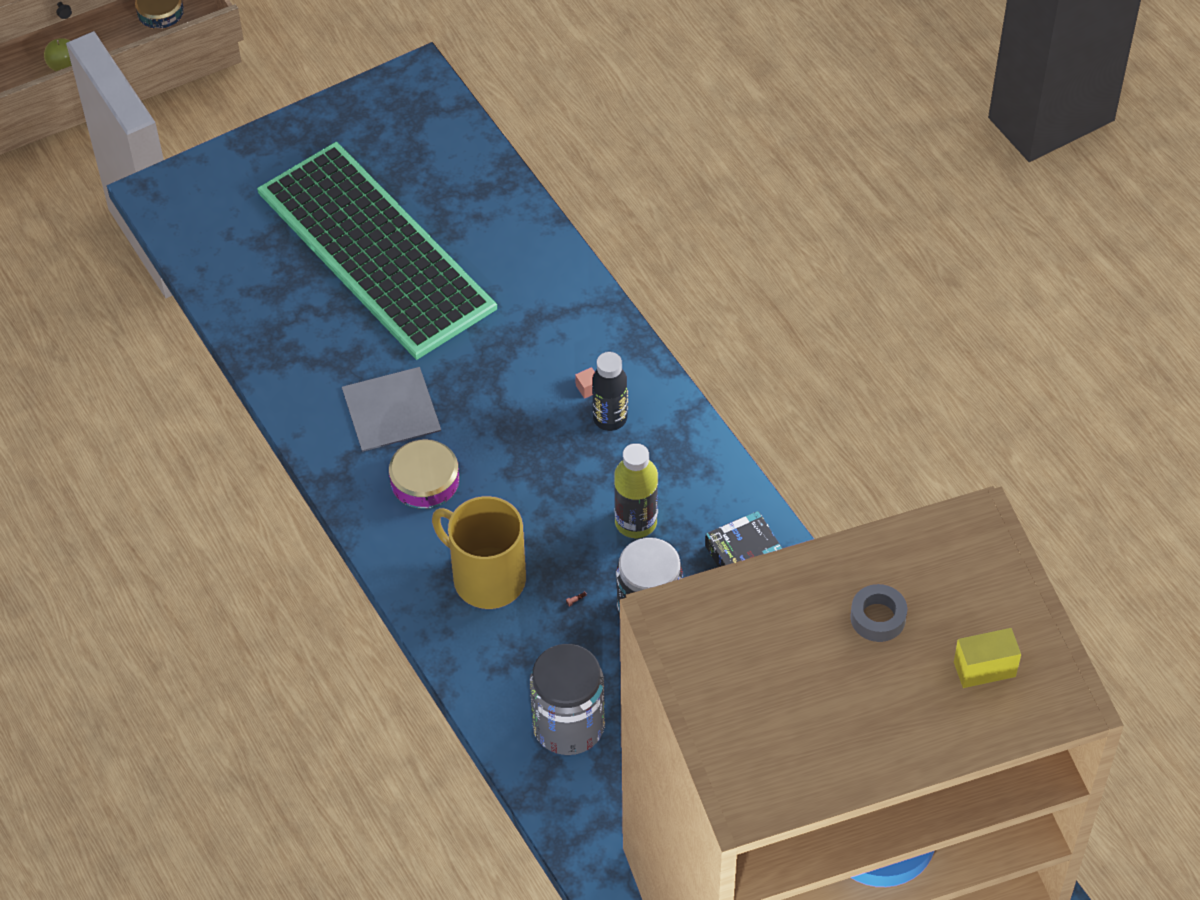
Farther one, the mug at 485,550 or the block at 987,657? the mug
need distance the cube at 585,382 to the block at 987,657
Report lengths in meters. 1.00 metres
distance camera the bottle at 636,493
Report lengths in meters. 3.20 metres
